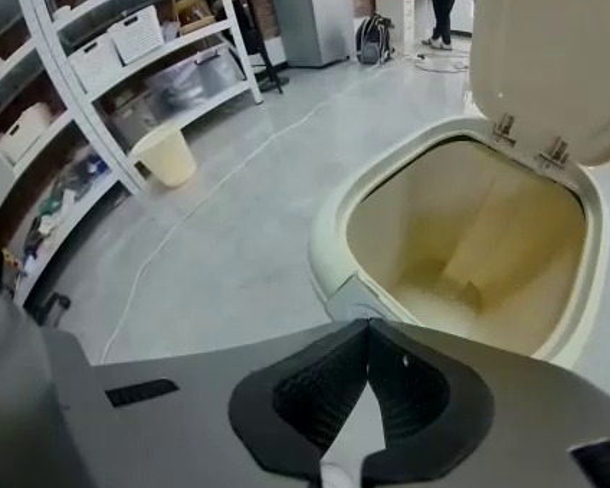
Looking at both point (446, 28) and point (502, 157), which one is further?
point (446, 28)

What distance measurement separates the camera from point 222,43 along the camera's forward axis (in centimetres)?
104.8

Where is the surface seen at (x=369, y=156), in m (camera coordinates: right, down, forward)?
(0.244, -0.350, 0.791)

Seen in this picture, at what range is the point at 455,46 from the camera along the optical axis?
62.61 inches

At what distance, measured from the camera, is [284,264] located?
639mm

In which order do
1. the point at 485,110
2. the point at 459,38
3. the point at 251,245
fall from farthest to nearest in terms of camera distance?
1. the point at 459,38
2. the point at 251,245
3. the point at 485,110

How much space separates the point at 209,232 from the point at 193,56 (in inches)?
41.97

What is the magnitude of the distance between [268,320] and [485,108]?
1.989 ft

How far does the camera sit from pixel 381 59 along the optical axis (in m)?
1.400

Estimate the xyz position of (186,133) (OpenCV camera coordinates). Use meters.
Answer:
(-0.936, -0.792, 1.504)

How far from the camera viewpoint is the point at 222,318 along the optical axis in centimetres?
60.6

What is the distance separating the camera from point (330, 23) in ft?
4.456

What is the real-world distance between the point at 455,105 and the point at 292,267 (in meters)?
1.189

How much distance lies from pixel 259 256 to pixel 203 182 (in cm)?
58.2

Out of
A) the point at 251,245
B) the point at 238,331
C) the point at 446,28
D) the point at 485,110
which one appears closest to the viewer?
the point at 485,110

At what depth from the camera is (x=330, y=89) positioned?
1291 mm

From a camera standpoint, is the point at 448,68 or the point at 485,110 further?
the point at 448,68

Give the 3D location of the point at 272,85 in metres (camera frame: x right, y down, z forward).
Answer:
(-0.339, -1.299, 1.586)

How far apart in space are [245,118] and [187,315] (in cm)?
123.1

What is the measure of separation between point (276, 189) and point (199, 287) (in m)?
0.430

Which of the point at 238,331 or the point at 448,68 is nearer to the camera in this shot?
the point at 238,331

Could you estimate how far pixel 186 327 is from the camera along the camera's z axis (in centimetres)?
62.5

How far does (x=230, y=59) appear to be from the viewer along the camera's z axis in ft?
3.823
